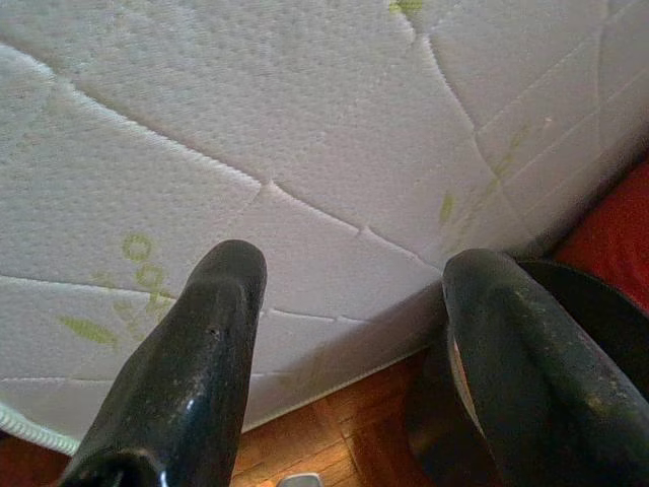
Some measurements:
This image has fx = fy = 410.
**Question:** Now determine: the spot at column 213, row 163 or the spot at column 340, row 183, which is farther from the camera? Reply in plain English.
**Answer:** Looks like the spot at column 340, row 183.

**Question:** What's the range from the camera to the spot at column 356, row 244? Reply in plain English.
**Answer:** It's roughly 30.8 centimetres from the lens.

**Question:** Which is farther away in this picture, the spot at column 66, row 21 or the spot at column 317, row 231? Reply in plain English.
**Answer:** That's the spot at column 317, row 231.

**Question:** The spot at column 430, row 289: less than 100 centimetres from camera? (Y/N)
**Answer:** Y.

**Question:** Quick one: depth of the spot at column 70, row 375? Reply in plain English.
**Answer:** That's 27.5 centimetres.

